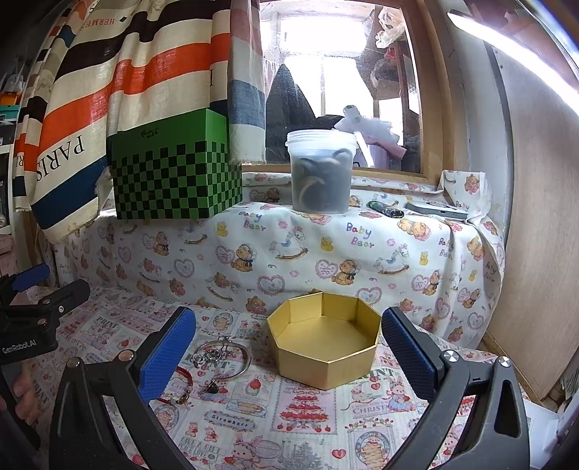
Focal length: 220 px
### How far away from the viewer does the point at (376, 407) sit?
It's about 14.6 centimetres away.

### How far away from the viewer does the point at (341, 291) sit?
It's about 28.3 centimetres away.

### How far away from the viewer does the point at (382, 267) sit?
It's about 26.1 centimetres away.

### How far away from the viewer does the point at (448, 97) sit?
It's about 27.8 centimetres away.

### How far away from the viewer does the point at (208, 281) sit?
It's about 30.3 centimetres away.

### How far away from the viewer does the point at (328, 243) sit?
It's about 26.2 centimetres away.

